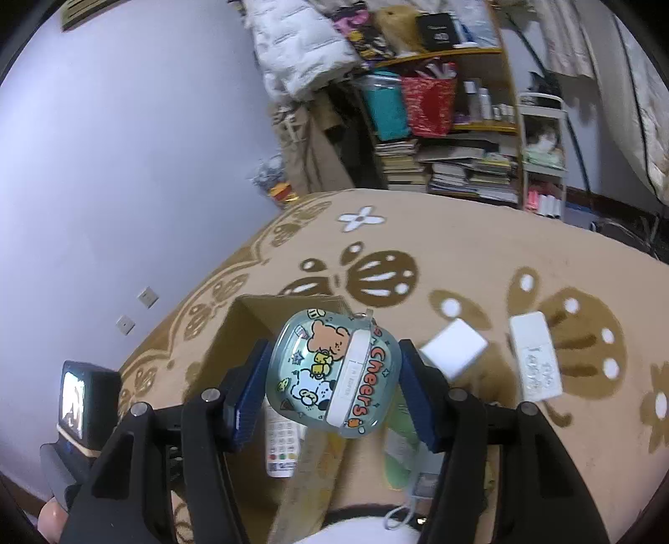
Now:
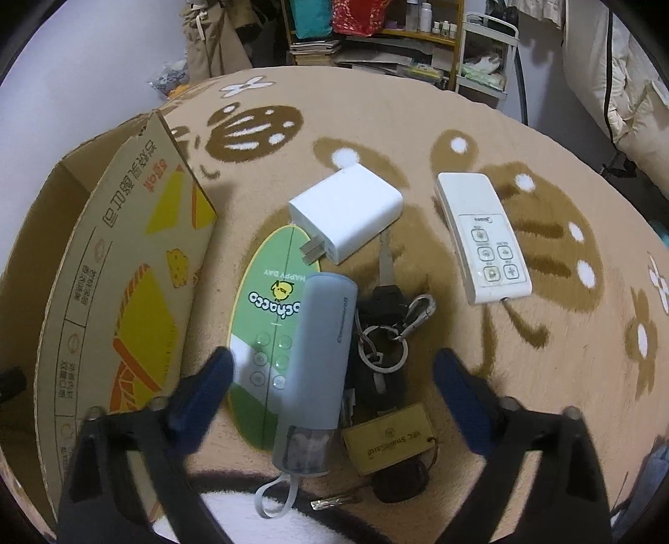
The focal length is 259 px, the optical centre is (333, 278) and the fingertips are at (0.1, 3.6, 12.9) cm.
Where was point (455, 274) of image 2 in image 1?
[515, 386]
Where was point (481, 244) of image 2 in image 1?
[531, 367]
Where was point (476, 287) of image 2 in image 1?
[525, 395]
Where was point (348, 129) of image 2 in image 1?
[449, 277]
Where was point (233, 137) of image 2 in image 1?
[367, 281]
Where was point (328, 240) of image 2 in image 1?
[445, 376]
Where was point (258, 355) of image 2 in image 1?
[402, 438]
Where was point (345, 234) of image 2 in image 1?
[455, 372]
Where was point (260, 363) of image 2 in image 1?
[402, 442]
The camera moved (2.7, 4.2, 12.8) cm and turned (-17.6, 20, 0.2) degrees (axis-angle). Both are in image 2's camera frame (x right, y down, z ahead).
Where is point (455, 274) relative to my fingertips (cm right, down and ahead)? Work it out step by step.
Match in image 1: (515, 386)
Lens distortion: too large to triangulate
Depth by eye ≈ 15.9 cm
Right of the camera ≈ 8.2 cm
Down from the camera ≈ -0.2 cm
Offset = (right, down, depth) - fingertips = (8.2, -0.2, 15.9) - (0.1, 3.6, 12.9) = (8.1, -3.8, 3.0) cm
Between the fingers? no
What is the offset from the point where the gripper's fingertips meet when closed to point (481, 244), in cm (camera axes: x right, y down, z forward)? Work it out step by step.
Match in image 1: (531, 367)
Lens distortion: too large to triangulate
Depth by eye ≈ 15.1 cm
Right of the camera ≈ 9.9 cm
Down from the camera ≈ -2.3 cm
Offset = (right, down, depth) - fingertips = (9.9, -2.3, 15.1) - (0.1, 3.6, 12.9) = (9.8, -5.9, 2.2) cm
Between the fingers? no
